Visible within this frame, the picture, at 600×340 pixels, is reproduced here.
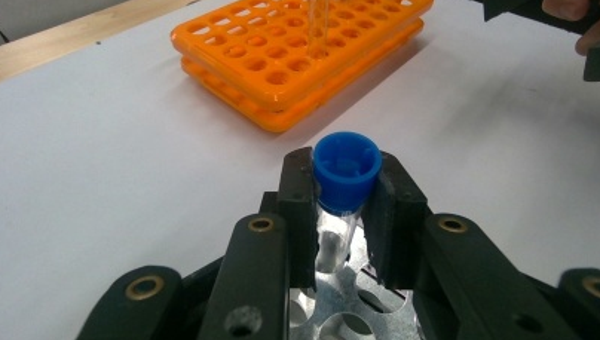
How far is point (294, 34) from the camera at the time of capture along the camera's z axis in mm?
265

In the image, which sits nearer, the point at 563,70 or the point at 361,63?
the point at 361,63

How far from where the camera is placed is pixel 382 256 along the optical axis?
85 mm

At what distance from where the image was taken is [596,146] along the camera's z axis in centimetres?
27.1

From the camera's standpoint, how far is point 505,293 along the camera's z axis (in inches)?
2.09

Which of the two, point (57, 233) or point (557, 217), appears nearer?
point (57, 233)

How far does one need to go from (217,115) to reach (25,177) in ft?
0.460

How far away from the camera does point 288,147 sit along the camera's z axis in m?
0.255

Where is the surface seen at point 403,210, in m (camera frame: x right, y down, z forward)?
(0.025, 0.010, 0.079)

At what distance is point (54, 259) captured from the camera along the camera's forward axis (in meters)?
0.190

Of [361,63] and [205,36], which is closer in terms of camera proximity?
[205,36]

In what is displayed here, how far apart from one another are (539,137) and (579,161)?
34 millimetres

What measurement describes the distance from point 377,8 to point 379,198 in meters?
0.275

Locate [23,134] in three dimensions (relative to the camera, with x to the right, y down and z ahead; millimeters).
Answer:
(-213, -27, 250)

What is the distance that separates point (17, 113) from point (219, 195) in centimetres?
18.9

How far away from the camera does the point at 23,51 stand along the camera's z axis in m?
0.349

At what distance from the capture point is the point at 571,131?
0.923ft
